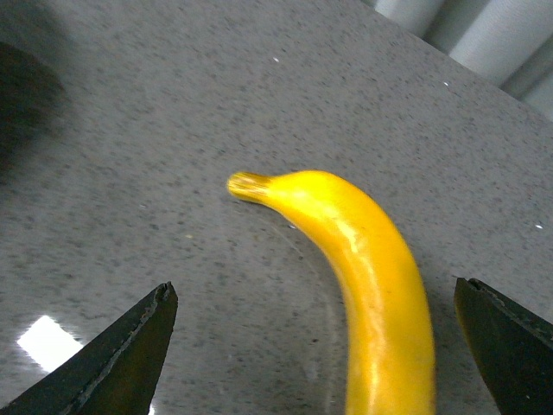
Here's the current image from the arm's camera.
The gap between the jaw tips and the banana located at (372, 276) is about 69 mm.
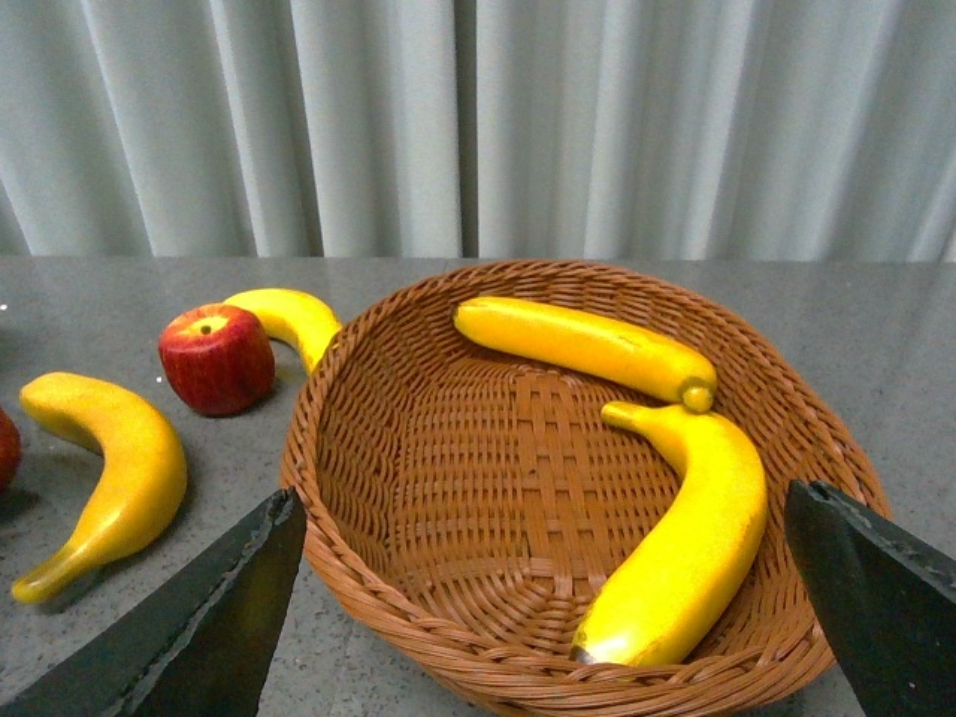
The gap between the jaw tips and the straight banana located at (583, 348) is about 294 mm.
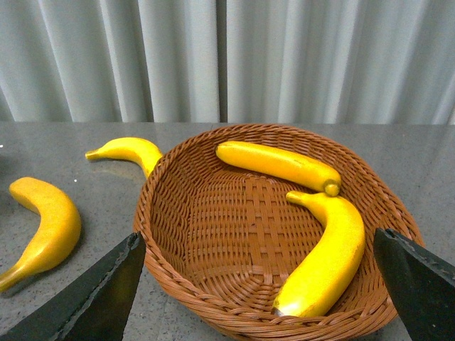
The gap between the jaw tips and the banana basket located at (178, 235) is about 212 mm.
